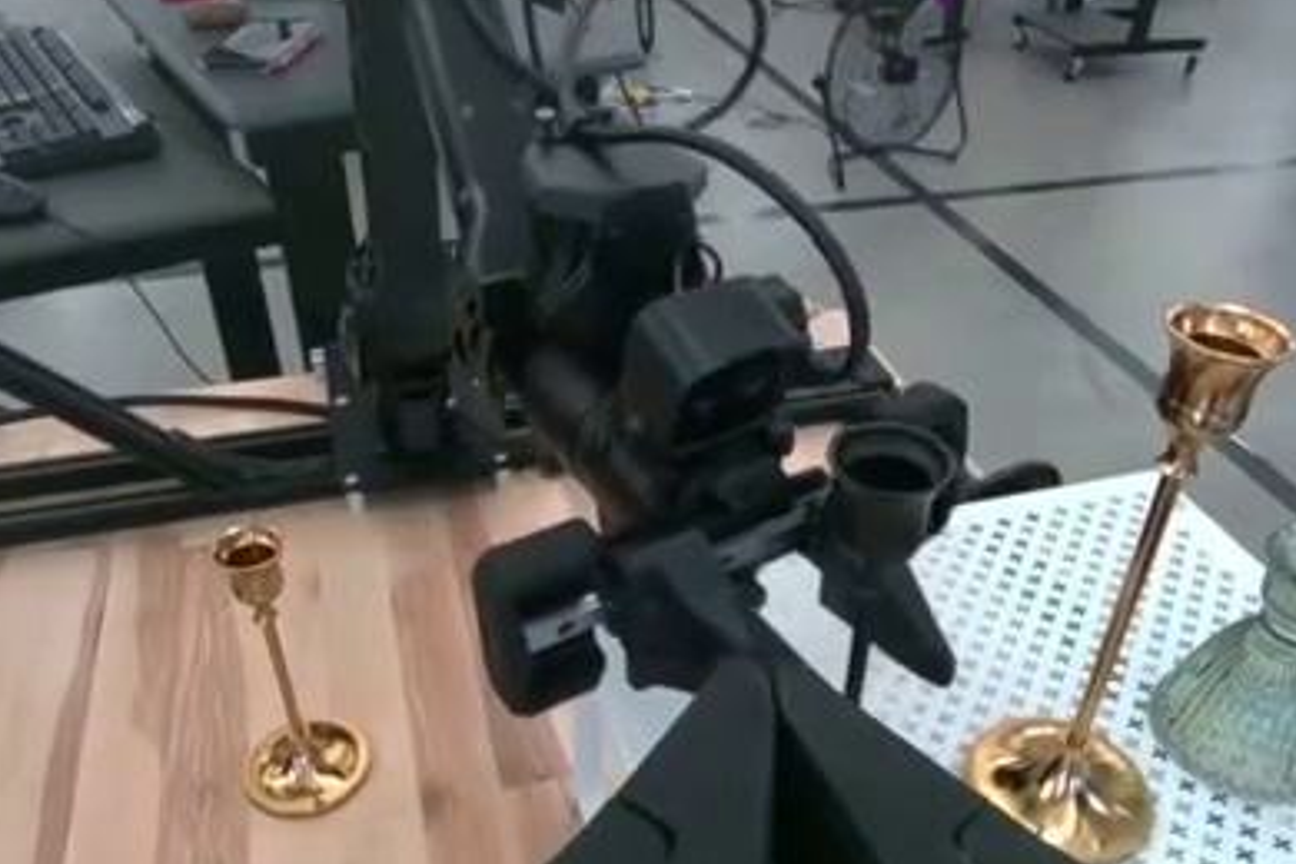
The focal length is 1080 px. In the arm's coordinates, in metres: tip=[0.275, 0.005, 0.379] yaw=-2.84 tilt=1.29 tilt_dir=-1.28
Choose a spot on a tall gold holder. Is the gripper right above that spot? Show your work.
Tall gold holder: at (1061, 792)
Going straight down, the gripper lands: below the picture
Error right in the picture ≈ 0.133 m
Error up in the picture ≈ 0.172 m
Picture right, in the arm's axes = (cos(yaw), sin(yaw)) = (cos(-2.84), sin(-2.84)) = (-0.955, -0.297)
Picture up, in the arm's axes = (-sin(yaw), cos(yaw)) = (0.297, -0.955)
Move = error right × picture right + error up × picture up = 0.133 × (-0.955, -0.297) + 0.172 × (0.297, -0.955) = (-0.076, -0.204) m
New position = tip + move = (0.275, 0.005) + (-0.076, -0.204) = (0.199, -0.199) m
Distance to move = √((-0.076)² + (-0.204)²) = 0.218 m
Lined up (within 0.02 m)? 0.218 ≥ 0.02, so no
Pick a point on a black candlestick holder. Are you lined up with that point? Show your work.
Black candlestick holder: at (882, 490)
Going straight down, the gripper lands: below the picture
Error right in the picture ≈ 0.064 m
Error up in the picture ≈ 0.222 m
Picture right, in the arm's axes = (cos(yaw), sin(yaw)) = (cos(-2.84), sin(-2.84)) = (-0.955, -0.297)
Picture up, in the arm's axes = (-sin(yaw), cos(yaw)) = (0.297, -0.955)
Move = error right × picture right + error up × picture up = 0.064 × (-0.955, -0.297) + 0.222 × (0.297, -0.955) = (0.005, -0.231) m
New position = tip + move = (0.275, 0.005) + (0.005, -0.231) = (0.280, -0.226) m
Distance to move = √(0.005² + (-0.231)²) = 0.231 m
Lined up (within 0.02 m)? 0.231 ≥ 0.02, so no
